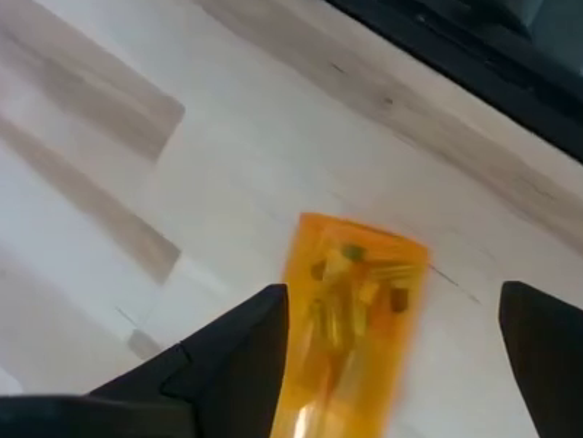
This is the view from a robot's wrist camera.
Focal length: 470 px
| camera proximity the larger orange bottle at 343,338 vs pixel 25,146 | The larger orange bottle at 343,338 |
| foreground pick, pixel 7,85 vs pixel 202,96 | Pixel 202,96 |
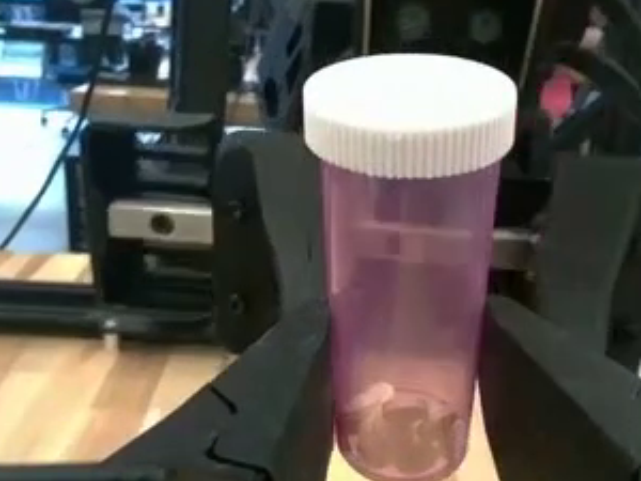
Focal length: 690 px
| camera proximity pixel 3,69 vs the pink pill bottle at 400,264 | The pink pill bottle at 400,264 |
| foreground pick, pixel 424,189 vs pixel 7,52 | Pixel 424,189 |
